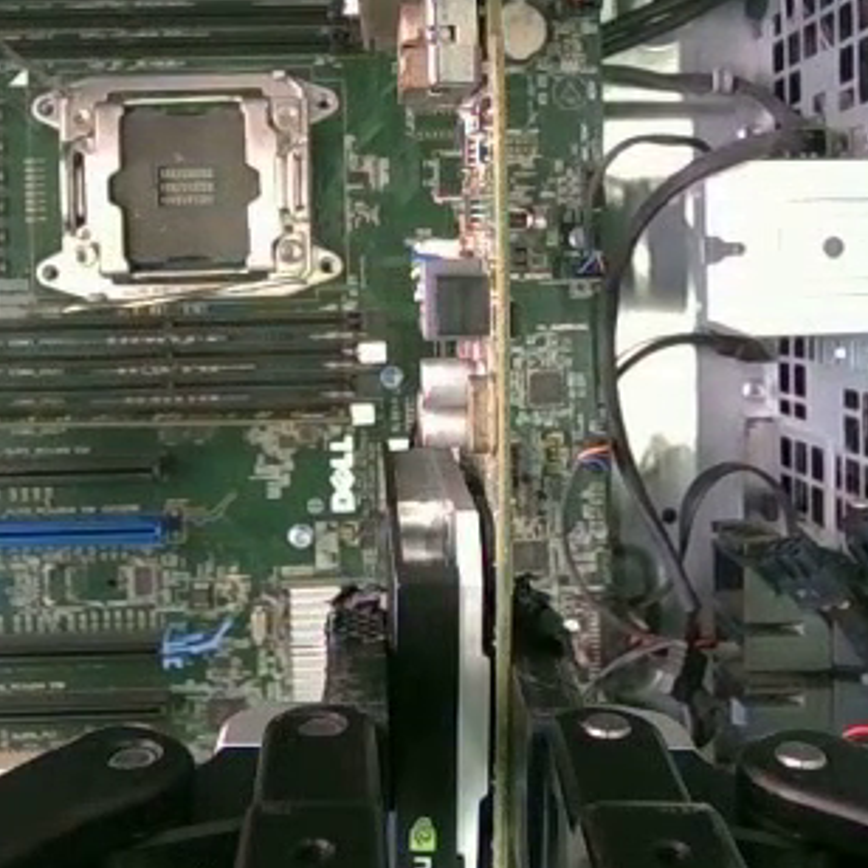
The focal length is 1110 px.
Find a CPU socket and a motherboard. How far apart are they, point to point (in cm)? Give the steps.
CPU socket: at (187, 167), depth ≈ 37.7 cm
Motherboard: at (100, 283), depth ≈ 37.6 cm
Difference in the image plane ≈ 4.9 cm
Depth difference = 37.7 - 37.6 = 0.1 cm
Distance = √(difference in the image plane² + depth difference²) = √(4.9² + 0.1²) = 4.9 cm
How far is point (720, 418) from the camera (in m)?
0.402
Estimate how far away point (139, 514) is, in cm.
37.9
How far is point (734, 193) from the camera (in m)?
0.305
